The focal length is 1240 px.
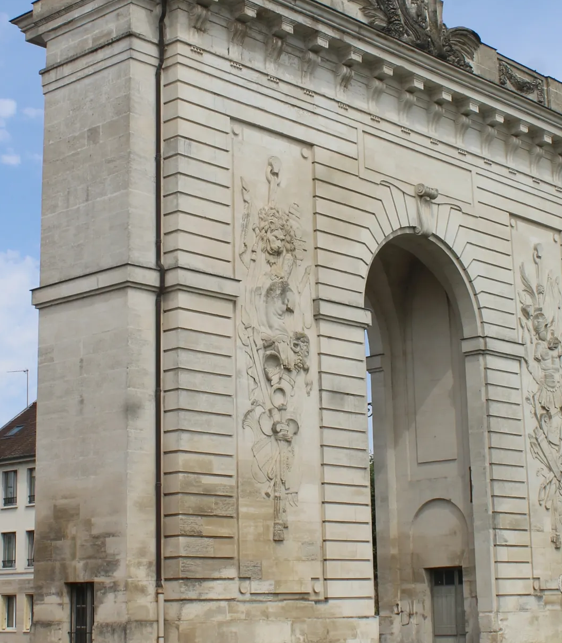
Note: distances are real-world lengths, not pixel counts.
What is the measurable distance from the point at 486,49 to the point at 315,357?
1032 cm

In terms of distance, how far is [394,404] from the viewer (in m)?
30.0

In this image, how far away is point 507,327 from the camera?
28929 millimetres

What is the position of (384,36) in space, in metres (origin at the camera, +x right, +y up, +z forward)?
(2.16, 5.94, 25.64)

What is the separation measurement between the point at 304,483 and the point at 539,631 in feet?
26.2

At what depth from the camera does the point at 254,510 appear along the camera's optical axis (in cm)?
2168

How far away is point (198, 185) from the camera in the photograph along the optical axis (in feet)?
71.9

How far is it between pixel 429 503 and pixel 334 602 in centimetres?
677

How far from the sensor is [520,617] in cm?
2706

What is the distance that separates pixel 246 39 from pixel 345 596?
1054 cm

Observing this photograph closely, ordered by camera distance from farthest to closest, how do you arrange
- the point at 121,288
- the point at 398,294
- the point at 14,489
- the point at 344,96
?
1. the point at 14,489
2. the point at 398,294
3. the point at 344,96
4. the point at 121,288

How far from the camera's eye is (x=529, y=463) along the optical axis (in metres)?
28.7

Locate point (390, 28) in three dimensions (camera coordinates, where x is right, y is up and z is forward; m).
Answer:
(2.38, 6.33, 26.59)

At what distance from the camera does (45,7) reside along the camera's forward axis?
76.9 ft

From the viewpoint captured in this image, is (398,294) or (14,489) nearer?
(398,294)

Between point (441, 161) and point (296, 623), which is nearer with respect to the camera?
point (296, 623)

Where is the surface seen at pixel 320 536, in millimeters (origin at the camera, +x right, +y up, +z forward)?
(728, -3916, 22829)

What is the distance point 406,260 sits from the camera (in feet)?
98.4

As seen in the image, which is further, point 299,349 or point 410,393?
point 410,393

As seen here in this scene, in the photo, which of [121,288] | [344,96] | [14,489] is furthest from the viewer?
[14,489]

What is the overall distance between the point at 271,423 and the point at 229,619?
3.61m

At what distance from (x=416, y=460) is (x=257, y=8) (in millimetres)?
11712

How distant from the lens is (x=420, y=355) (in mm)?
29703
